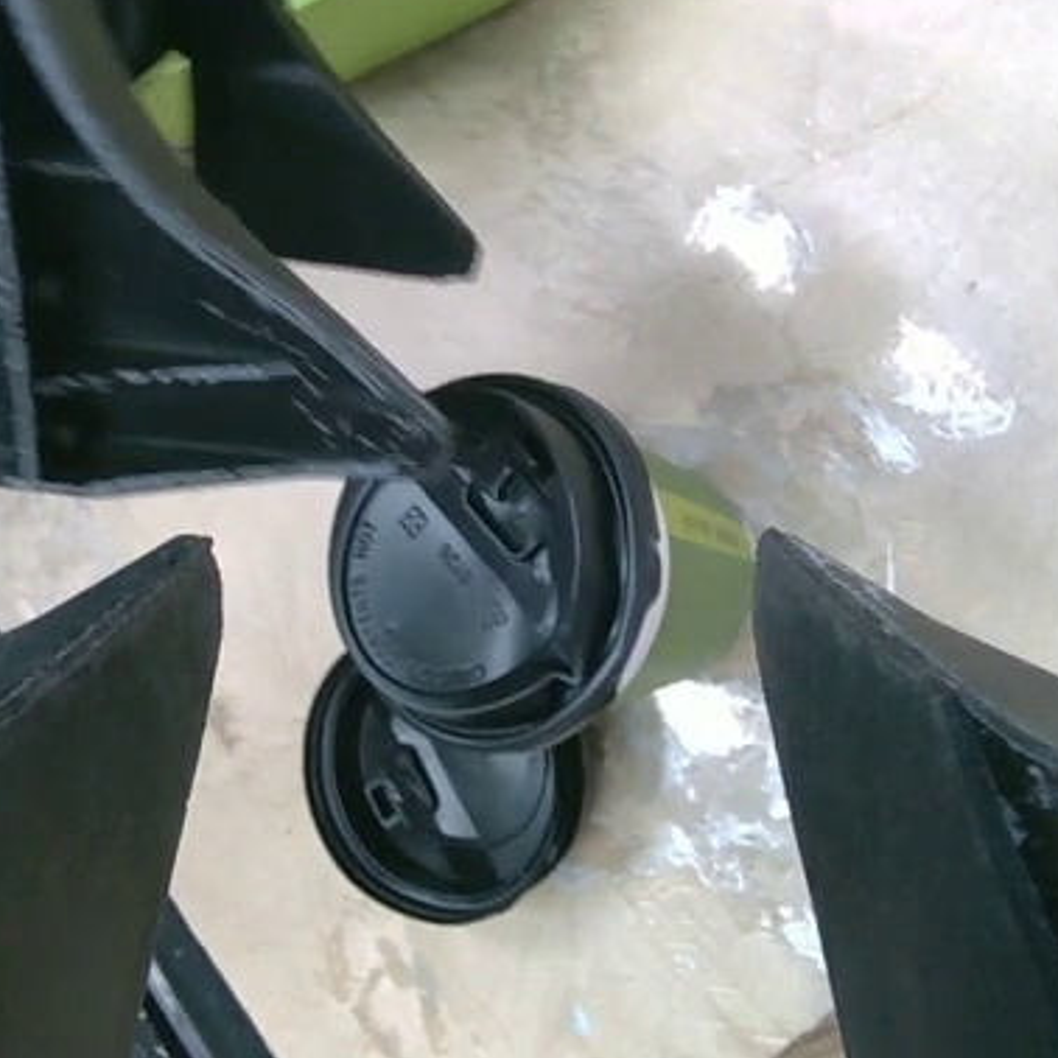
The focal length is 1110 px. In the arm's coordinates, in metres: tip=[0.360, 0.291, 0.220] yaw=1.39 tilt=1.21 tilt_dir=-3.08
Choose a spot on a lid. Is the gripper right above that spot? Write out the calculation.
Lid: at (443, 829)
Spot straight below the gripper: (868, 641)
Error right in the picture ≈ -0.130 m
Error up in the picture ≈ -0.055 m
Picture right, in the arm's axes = (cos(yaw), sin(yaw)) = (cos(1.39), sin(1.39)) = (0.180, 0.984)
Picture up, in the arm's axes = (-sin(yaw), cos(yaw)) = (-0.984, 0.180)
Move = error right × picture right + error up × picture up = -0.130 × (0.180, 0.984) + (-0.055) × (-0.984, 0.180) = (0.031, -0.138) m
Goal = tip + move = (0.360, 0.291) + (0.031, -0.138) = (0.391, 0.153) m
Distance to move = √(0.031² + (-0.138)²) = 0.141 m
Lined up (within 0.02 m)? 0.141 ≥ 0.02, so no
